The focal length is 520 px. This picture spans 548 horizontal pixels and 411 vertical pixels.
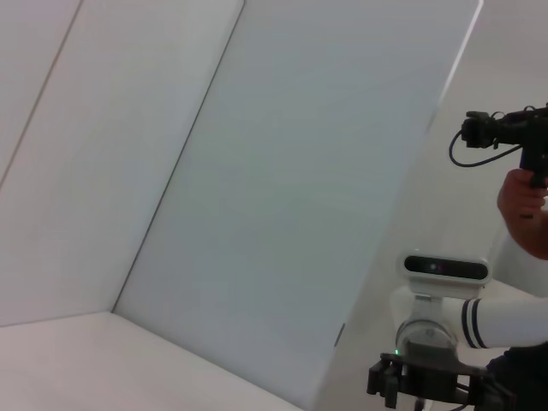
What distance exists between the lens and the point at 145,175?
0.856m

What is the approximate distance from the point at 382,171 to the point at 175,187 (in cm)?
36.6

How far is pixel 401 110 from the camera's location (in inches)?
35.16

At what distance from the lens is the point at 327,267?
2.920ft

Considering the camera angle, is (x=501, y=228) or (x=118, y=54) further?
(x=501, y=228)

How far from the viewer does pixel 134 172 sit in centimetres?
81.7

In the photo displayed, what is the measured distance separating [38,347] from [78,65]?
35.3 centimetres

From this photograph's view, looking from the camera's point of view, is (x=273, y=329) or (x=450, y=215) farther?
(x=450, y=215)

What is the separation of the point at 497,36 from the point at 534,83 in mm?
227

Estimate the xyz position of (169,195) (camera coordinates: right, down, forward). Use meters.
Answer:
(-0.177, -0.023, 0.937)

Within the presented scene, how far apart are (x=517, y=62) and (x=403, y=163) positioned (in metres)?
1.381

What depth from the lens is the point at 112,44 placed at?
653 millimetres

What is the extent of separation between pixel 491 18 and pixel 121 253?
1.762 meters

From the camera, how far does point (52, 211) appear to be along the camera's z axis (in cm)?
67.1

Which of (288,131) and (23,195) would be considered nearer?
(23,195)

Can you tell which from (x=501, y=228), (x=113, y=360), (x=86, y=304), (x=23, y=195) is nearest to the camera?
(x=23, y=195)

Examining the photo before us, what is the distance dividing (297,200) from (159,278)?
28.0cm

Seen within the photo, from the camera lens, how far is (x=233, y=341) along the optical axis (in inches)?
35.22

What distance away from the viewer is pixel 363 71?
0.903 m

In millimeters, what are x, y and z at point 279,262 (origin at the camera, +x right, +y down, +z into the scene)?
(19, 94, 897)

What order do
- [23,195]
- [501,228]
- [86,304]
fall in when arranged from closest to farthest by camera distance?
[23,195] → [86,304] → [501,228]

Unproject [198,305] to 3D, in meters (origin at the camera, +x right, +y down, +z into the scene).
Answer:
(-0.122, 0.169, 0.909)

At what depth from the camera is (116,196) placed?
0.797 metres
